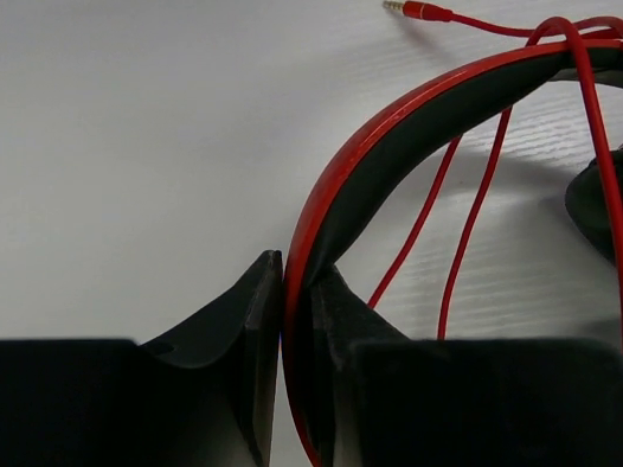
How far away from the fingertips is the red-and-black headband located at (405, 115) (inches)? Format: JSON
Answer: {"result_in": 2.4}
